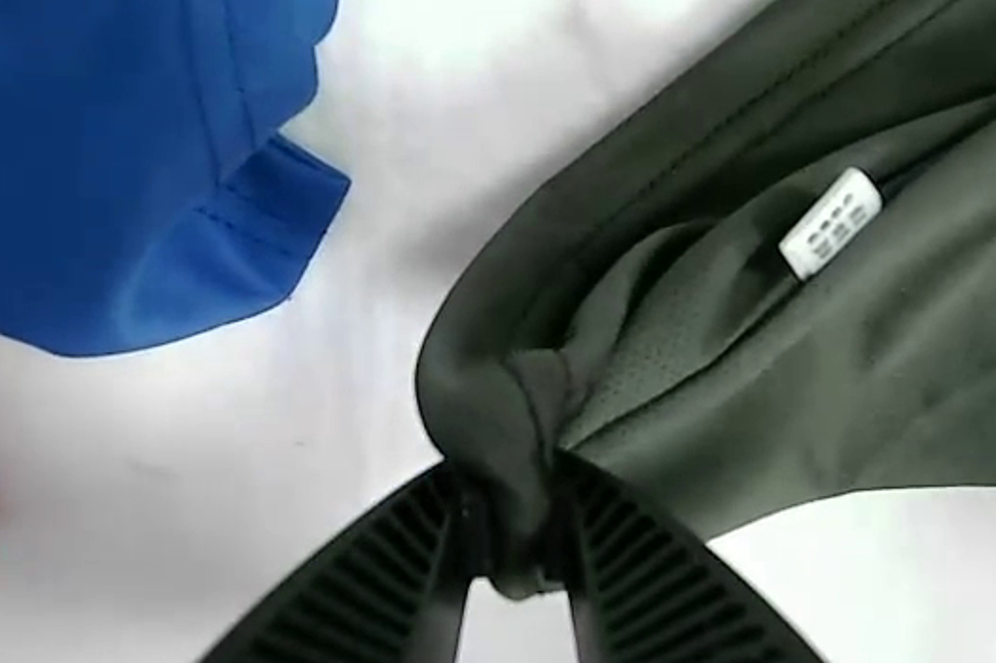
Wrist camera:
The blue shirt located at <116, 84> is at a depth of 126 mm.
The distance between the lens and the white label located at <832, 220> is 149 mm.
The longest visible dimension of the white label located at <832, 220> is 19 mm.
